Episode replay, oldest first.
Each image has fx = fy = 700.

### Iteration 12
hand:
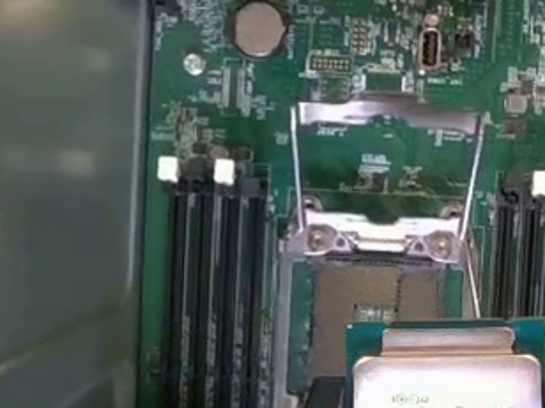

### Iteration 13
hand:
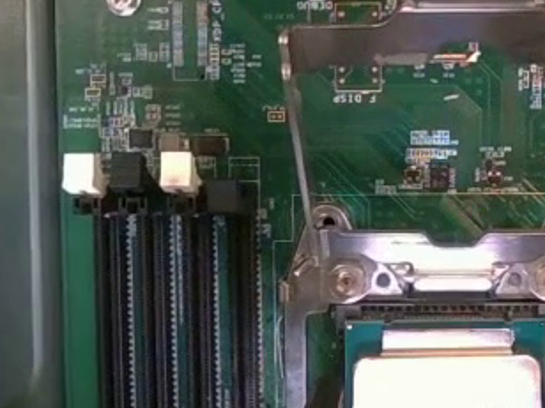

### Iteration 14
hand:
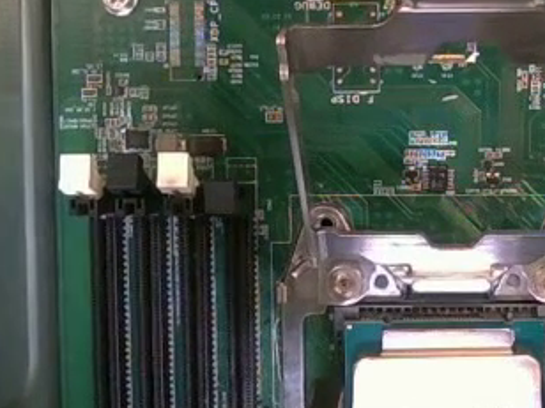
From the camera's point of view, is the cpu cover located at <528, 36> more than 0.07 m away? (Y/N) Y
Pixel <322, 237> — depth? 0.156 m
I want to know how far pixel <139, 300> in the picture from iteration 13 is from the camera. 0.166 m
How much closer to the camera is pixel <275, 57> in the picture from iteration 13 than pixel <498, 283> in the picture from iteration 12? 0.093 m
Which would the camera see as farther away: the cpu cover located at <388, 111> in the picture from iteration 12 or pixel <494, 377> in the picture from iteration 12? the cpu cover located at <388, 111> in the picture from iteration 12
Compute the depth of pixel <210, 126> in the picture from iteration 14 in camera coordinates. 0.163 m
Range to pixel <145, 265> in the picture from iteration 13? 0.165 m
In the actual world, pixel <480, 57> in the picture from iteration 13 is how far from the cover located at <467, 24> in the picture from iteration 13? 0.053 m
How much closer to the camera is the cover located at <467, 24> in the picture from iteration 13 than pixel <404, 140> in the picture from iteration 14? 0.053 m
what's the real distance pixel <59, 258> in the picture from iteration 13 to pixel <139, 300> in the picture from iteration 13 0.021 m
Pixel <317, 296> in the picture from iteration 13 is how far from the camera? 0.157 m
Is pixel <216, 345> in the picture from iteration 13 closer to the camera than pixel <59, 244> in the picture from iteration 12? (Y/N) Y
